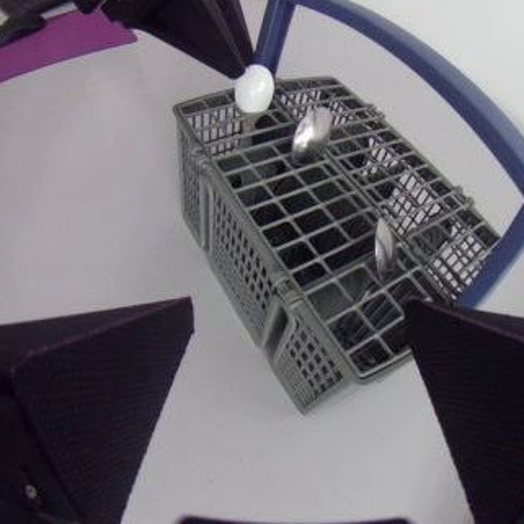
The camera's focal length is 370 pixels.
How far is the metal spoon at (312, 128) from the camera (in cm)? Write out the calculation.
True size ≈ 3.1 cm
Edges: (306, 159), (317, 108)
Apparent size = sqrt((317 - 306)^2 + (159 - 108)^2) = 52 px
Distance = focal length * true size / apparent size = 370 * 3.1 / 52 = 22.1 cm
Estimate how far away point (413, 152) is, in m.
0.26
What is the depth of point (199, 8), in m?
0.18
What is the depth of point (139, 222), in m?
0.32
